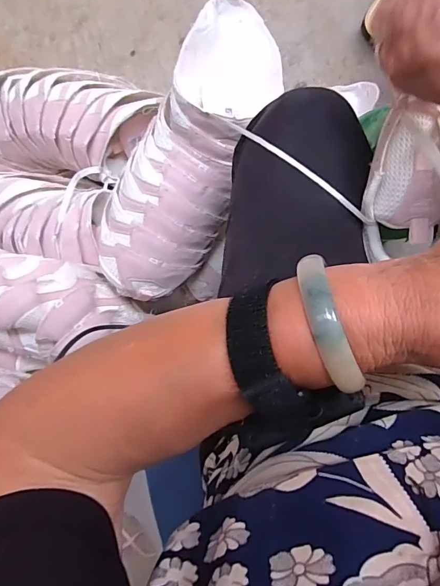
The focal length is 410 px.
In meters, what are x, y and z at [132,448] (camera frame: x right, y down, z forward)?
(-0.039, 0.070, 0.198)

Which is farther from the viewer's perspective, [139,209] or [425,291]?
[139,209]

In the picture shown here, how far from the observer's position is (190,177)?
49.1 centimetres

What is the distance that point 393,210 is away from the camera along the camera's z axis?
0.341m

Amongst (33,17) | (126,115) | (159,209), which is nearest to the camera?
(159,209)

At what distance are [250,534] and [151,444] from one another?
5.8cm

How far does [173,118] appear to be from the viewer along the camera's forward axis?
48.7 cm

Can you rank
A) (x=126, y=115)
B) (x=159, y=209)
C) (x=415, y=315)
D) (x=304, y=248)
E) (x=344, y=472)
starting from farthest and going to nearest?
1. (x=126, y=115)
2. (x=159, y=209)
3. (x=304, y=248)
4. (x=344, y=472)
5. (x=415, y=315)

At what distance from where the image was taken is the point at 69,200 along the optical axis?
0.641 m

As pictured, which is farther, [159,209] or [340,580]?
[159,209]

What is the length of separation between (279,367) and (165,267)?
0.364 m

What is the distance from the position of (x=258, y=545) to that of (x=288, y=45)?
0.733m

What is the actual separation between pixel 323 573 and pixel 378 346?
0.090 meters

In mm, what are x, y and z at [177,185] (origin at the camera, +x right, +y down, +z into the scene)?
(-50, -130, 494)

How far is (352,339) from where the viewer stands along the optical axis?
170 mm

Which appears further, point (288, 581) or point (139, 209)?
point (139, 209)

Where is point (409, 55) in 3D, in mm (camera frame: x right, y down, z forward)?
(121, -152, 243)

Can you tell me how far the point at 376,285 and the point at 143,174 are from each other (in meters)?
0.390

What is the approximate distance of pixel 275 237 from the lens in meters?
0.350

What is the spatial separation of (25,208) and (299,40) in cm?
52.9

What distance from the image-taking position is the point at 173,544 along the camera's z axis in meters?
0.202

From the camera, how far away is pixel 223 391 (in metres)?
0.187

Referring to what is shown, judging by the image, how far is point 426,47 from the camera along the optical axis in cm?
23.4
